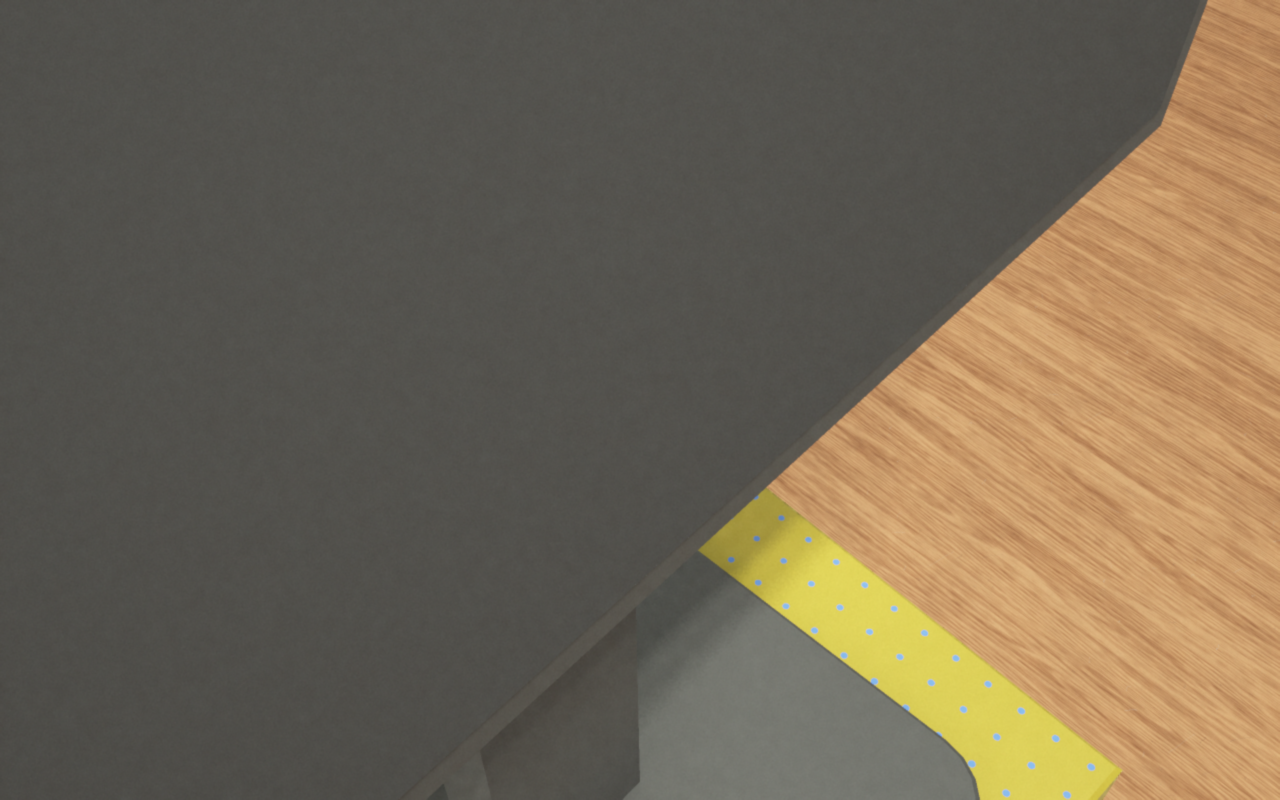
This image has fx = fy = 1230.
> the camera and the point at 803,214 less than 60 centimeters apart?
Yes
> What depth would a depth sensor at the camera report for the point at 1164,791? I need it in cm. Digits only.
127.4
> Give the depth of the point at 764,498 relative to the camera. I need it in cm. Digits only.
49.6
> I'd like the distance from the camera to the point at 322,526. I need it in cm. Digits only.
18.8
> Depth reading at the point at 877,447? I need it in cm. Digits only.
157.3
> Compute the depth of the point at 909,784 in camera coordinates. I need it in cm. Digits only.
40.7
